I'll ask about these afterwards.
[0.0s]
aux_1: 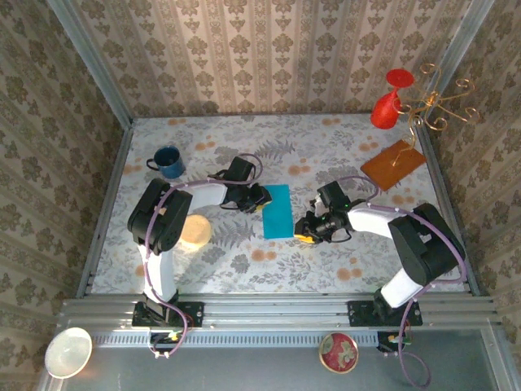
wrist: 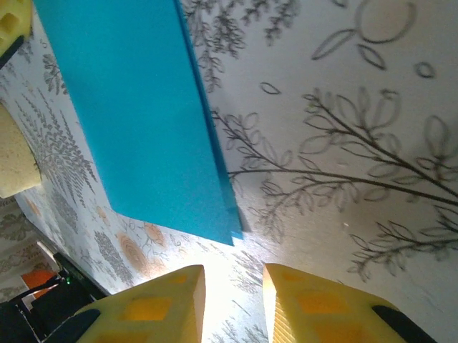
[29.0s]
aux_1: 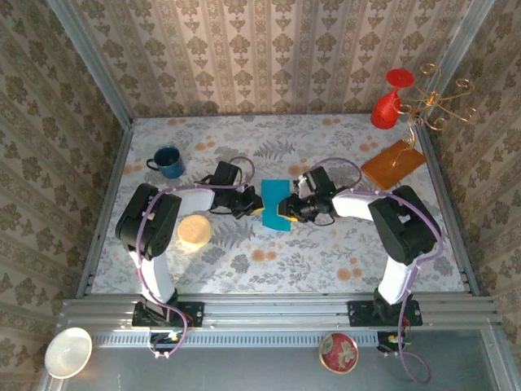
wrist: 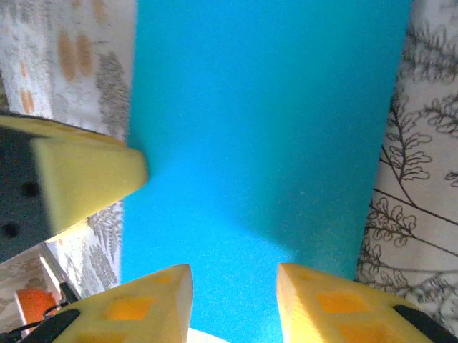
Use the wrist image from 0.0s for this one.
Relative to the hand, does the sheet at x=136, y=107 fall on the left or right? Left
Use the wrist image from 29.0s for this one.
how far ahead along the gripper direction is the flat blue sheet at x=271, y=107 1.9 centimetres
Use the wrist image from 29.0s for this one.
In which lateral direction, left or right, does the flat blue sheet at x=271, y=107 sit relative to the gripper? Right
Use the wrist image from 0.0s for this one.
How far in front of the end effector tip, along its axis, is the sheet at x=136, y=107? 4.4 centimetres
